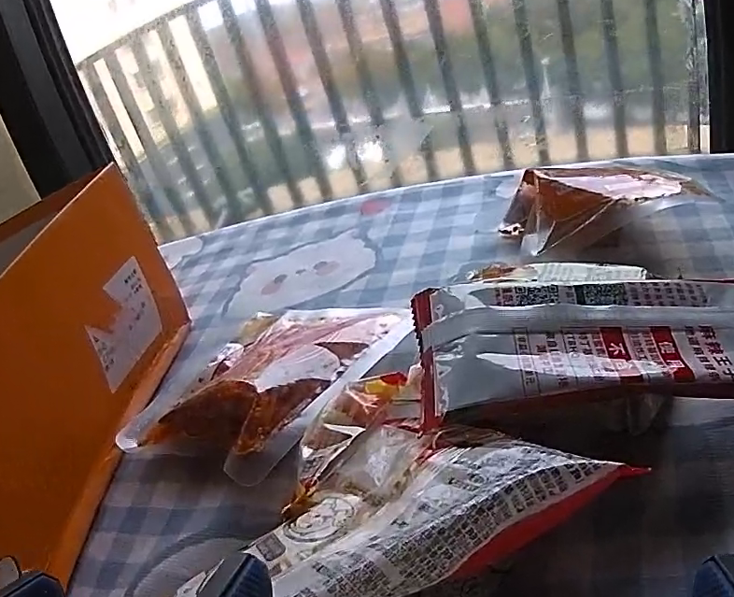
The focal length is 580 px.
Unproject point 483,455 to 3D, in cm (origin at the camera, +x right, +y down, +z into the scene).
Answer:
(3.1, 4.2, 14.8)

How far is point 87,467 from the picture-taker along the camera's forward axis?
0.827 feet

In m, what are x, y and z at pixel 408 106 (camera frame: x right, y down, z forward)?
(0.128, -0.709, 2.042)

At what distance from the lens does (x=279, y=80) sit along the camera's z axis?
206.8cm

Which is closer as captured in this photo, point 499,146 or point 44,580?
point 44,580

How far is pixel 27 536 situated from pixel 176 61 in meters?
2.23

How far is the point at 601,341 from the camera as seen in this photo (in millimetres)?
174

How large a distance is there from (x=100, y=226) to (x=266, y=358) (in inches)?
4.78

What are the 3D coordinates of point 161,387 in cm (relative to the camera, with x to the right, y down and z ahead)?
(-12.0, 4.6, 31.4)

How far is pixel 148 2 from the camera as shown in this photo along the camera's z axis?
186.7 cm

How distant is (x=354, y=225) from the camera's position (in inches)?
15.68

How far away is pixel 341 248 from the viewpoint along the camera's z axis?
0.38 meters

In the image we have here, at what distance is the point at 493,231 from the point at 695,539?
0.22m

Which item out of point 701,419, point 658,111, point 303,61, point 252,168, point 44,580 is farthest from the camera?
point 252,168

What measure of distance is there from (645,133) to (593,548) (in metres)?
2.08

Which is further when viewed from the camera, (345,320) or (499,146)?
(499,146)

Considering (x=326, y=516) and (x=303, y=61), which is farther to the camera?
(x=303, y=61)

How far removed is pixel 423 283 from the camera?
31.1 centimetres

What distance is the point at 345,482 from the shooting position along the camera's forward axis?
0.579ft

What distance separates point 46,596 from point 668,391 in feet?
0.67

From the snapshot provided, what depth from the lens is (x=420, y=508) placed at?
13.7 cm

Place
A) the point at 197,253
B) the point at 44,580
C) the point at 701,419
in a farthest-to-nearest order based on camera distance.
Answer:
the point at 197,253, the point at 701,419, the point at 44,580

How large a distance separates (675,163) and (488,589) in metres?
0.31
